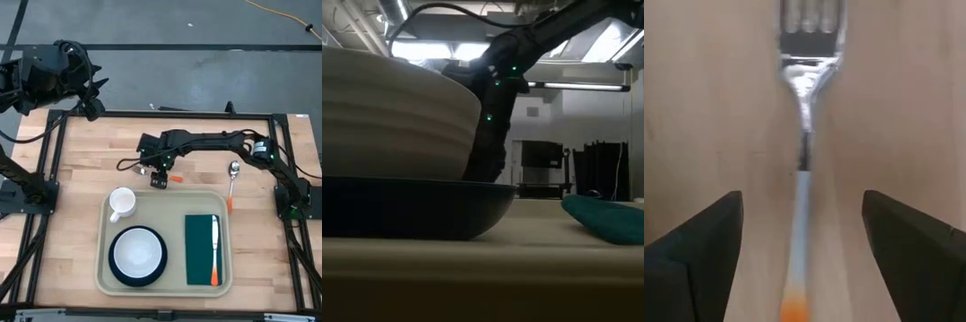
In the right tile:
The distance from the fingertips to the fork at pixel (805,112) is 4.1 centimetres.
